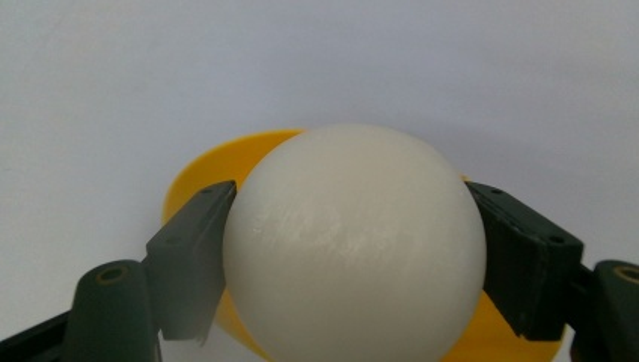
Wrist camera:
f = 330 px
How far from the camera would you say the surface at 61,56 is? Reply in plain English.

The surface at 61,56 has a depth from the camera of 22.2 cm.

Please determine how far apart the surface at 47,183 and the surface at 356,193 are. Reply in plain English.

The actual distance between the surface at 47,183 and the surface at 356,193 is close to 20.6 cm.

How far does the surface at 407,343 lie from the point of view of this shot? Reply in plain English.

The camera sees the surface at 407,343 at a depth of 6.3 cm.

